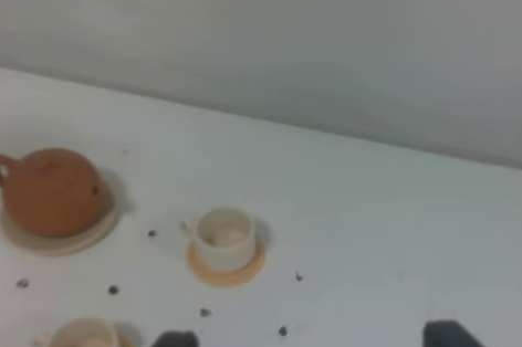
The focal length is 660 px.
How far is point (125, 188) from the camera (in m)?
0.68
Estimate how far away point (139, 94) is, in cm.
85.8
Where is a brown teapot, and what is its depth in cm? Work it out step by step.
Pixel: (54, 193)
Endpoints: (44, 149), (54, 237)
Apparent size = sqrt((54 - 44)^2 + (237 - 149)^2) = 89 px
Actual size ≈ 8.2 cm
Distance from the camera = focal length * actual size / apparent size = 660 * 8.2 / 89 = 60.8 cm
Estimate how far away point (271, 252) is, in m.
0.63
